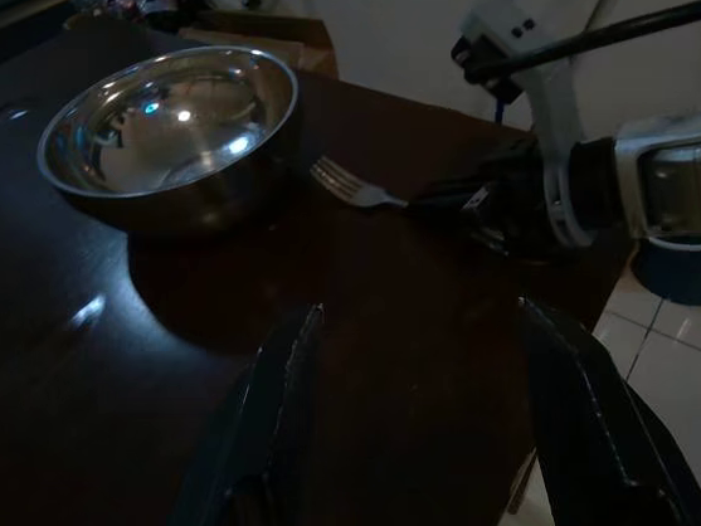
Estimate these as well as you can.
What depth does the camera see pixel (443,185) at? Report lengths in centimetres. Round it. Just the number. 32
Which sits closer to the camera, pixel (607,418) or pixel (656,315), in this frame? pixel (607,418)
Please report the distance between the lens and pixel (142,340). Report lengths in centimetres. Round it. Just the number. 29
Find the difference in distance from the camera, pixel (150,150) versus pixel (249,306). Report lengths in centimetres. Round it. Just the number. 8
I want to know how far pixel (224,247) is from the camera. Report lengths in centimetres. Round it. Just the number. 33
